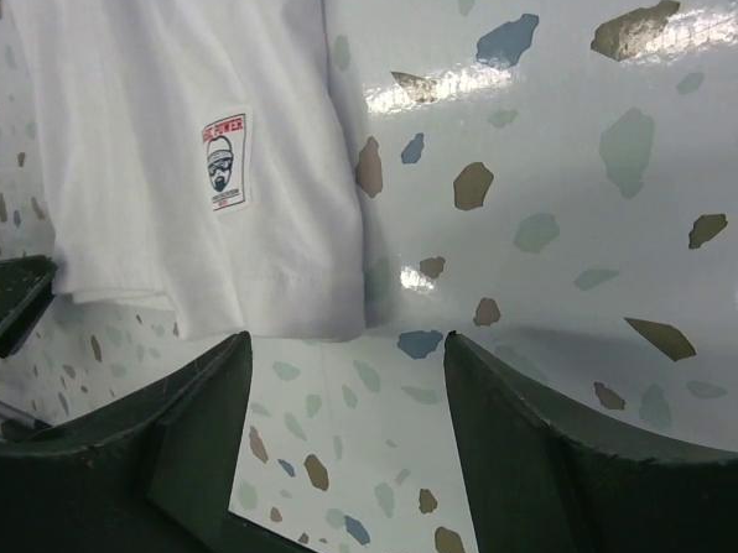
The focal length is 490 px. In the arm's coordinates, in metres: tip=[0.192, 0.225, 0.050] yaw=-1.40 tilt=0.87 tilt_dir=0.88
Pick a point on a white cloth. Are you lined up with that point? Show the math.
White cloth: at (172, 85)
Spot straight below the gripper: (414, 314)
Offset right in the image ≈ -0.128 m
Offset up in the image ≈ 0.089 m
Image right, in the arm's axes = (cos(yaw), sin(yaw)) = (cos(-1.40), sin(-1.40)) = (0.170, -0.985)
Image up, in the arm's axes = (-sin(yaw), cos(yaw)) = (0.985, 0.170)
Move = offset right · image right + offset up · image up = -0.128 · (0.170, -0.985) + 0.089 · (0.985, 0.170) = (0.066, 0.141) m
Goal = tip + move = (0.192, 0.225) + (0.066, 0.141) = (0.258, 0.366) m
Distance to move = √(0.066² + 0.141²) = 0.156 m
Lined up (within 0.02 m)? 0.156 ≥ 0.02, so no
